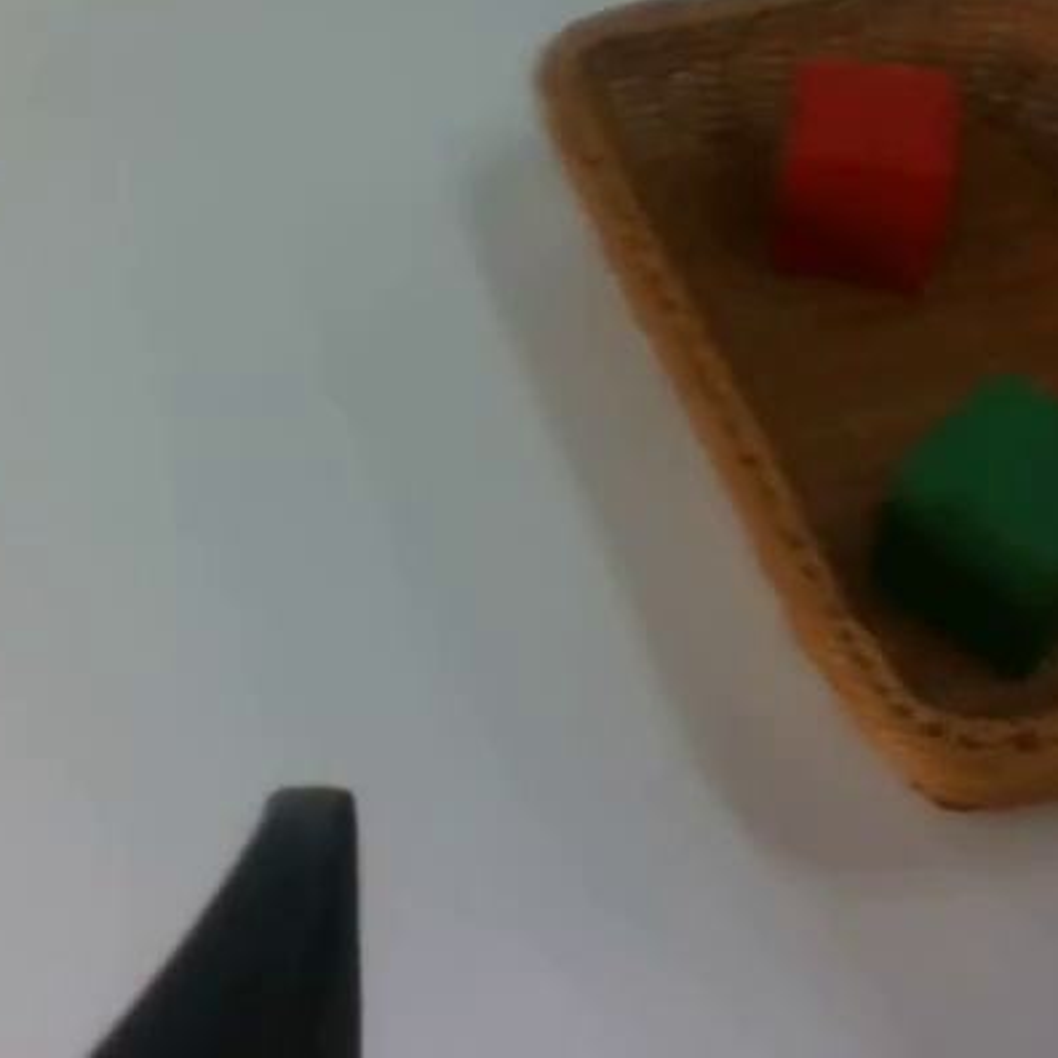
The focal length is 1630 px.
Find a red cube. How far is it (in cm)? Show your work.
Pixel: (874, 137)
Edge pixels: (853, 279), (884, 64)
Apparent size = sqrt((884 - 853)^2 + (279 - 64)^2) = 217 px
Actual size: about 6.8 cm
Distance from the camera = focal length * actual size / apparent size = 1630 * 6.8 / 217 = 51.1 cm
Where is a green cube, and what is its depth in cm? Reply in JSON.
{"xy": [1016, 503], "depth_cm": 41.4}
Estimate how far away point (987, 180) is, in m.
0.567
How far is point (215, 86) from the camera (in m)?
0.640
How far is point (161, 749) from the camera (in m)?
0.451
